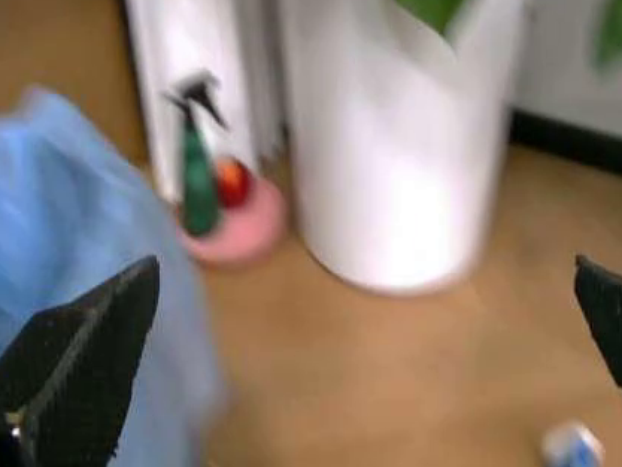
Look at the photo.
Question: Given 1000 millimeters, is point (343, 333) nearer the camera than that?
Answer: Yes.

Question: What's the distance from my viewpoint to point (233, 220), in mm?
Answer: The camera is 956 millimeters from point (233, 220).

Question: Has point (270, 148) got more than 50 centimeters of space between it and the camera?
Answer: Yes.

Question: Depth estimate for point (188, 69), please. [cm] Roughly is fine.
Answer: Point (188, 69) sits about 92 centimeters away.

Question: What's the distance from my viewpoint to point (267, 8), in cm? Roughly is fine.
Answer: Somewhere near 98 centimeters.

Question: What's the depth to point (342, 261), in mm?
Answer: Point (342, 261) sits about 810 millimeters away.

